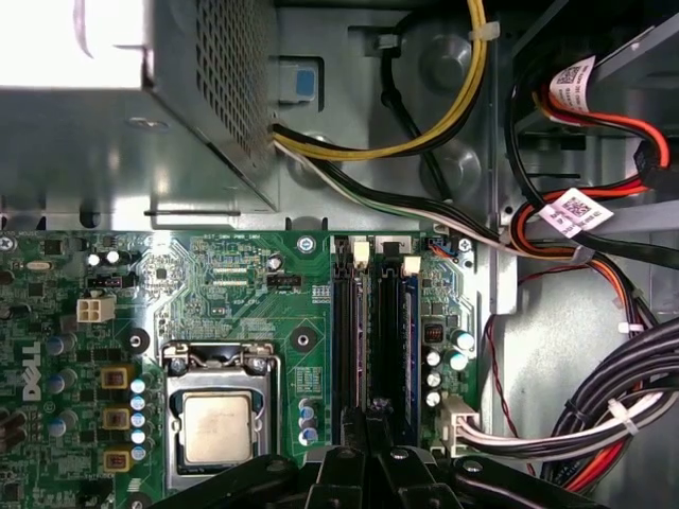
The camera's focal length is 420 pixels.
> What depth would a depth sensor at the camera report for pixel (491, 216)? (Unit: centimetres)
about 20.2 centimetres
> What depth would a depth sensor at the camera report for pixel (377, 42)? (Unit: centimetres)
about 19.9 centimetres
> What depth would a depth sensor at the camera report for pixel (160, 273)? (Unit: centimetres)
about 18.8 centimetres
